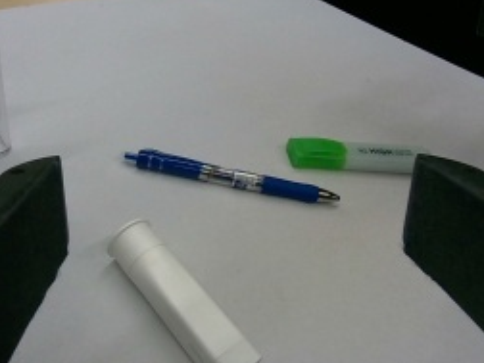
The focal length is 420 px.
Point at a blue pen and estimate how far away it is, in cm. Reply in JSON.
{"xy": [150, 160], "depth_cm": 27.6}
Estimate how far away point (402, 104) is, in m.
0.417
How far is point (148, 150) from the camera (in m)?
0.280
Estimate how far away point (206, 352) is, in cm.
17.4
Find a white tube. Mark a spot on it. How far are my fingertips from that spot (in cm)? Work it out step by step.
Where the fingertips would meet: pixel (241, 170), depth ≈ 11.2 cm
White tube: pixel (221, 352), depth ≈ 17.4 cm
Ahead = object depth − fingertip depth = 17.4 − 11.2 = 6.2 cm
Right of the fingertips ≈ -0.2 cm
Down from the fingertips ≈ 8.0 cm
Straight-line distance = √(ahead² + right² + down²) = √(6.2² + (-0.2)² + 8.0²) = 10.1 cm
